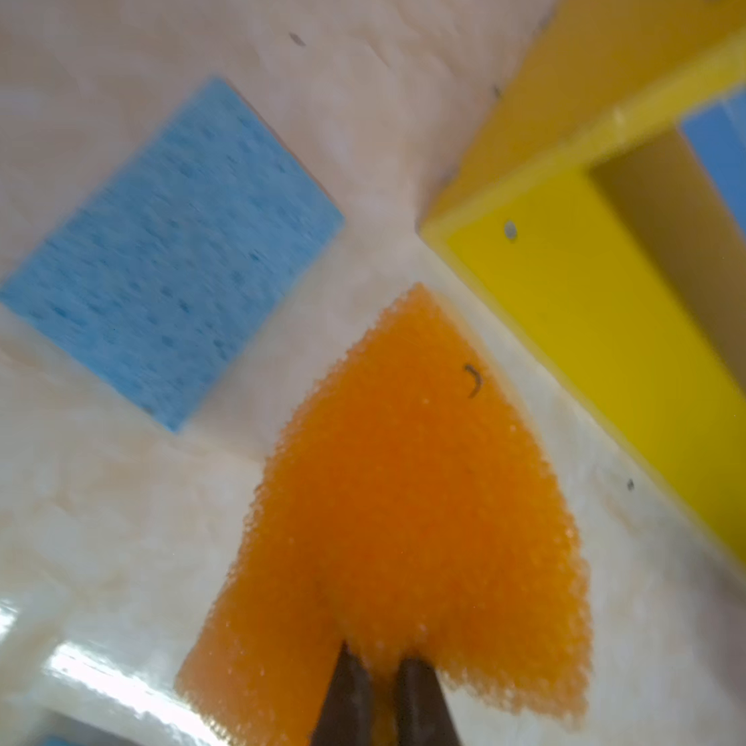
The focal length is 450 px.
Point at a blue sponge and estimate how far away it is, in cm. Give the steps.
Pixel: (154, 283)
Edge pixels: (83, 364), (280, 144)
Size in pixels = sqrt((280 - 83)^2 + (364 - 144)^2) = 295 px
Physical size: about 11.6 cm
Depth = focal length * physical size / size in pixels = 450 * 11.6 / 295 = 17.7 cm
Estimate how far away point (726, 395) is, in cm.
35.8
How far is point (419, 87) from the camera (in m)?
0.24
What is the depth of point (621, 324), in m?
0.30
